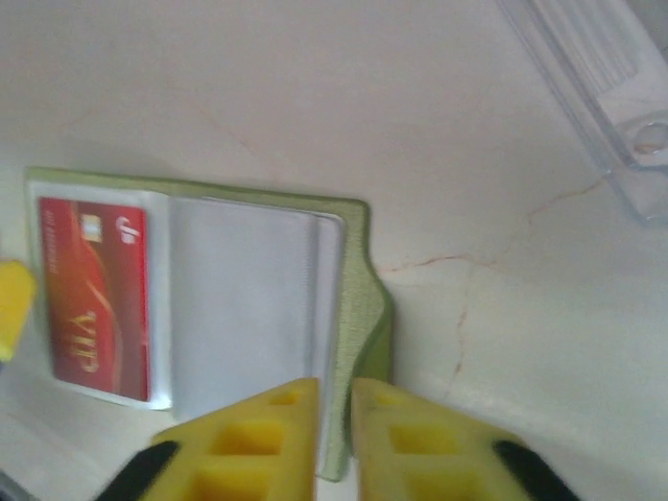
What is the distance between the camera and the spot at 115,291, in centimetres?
Roughly 17.5 centimetres.
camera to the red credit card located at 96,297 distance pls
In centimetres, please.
Roughly 17.9 centimetres.
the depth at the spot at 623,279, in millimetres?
Roughly 103 millimetres.
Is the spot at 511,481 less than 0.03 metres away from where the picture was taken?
No.
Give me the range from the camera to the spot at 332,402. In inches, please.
Roughly 5.9 inches.
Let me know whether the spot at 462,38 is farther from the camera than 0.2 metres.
No.
